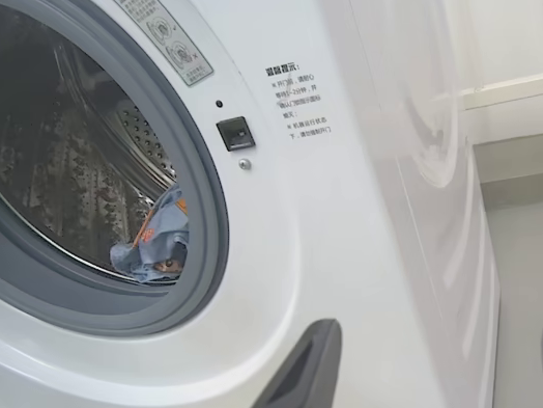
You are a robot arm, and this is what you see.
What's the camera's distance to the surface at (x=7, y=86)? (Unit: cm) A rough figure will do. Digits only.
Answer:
74
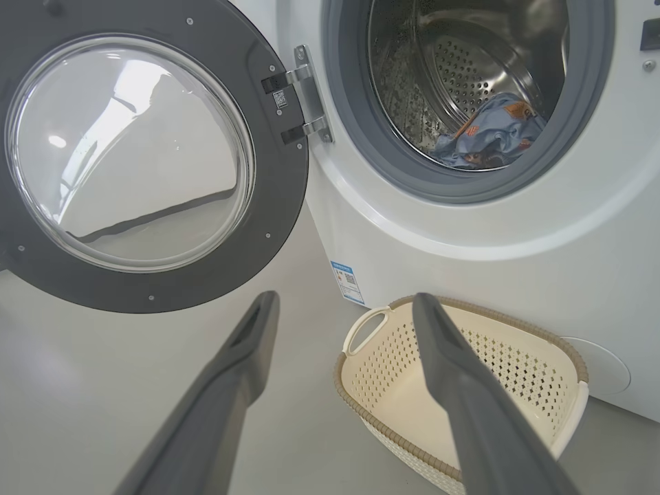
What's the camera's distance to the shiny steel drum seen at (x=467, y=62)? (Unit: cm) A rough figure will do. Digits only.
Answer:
70
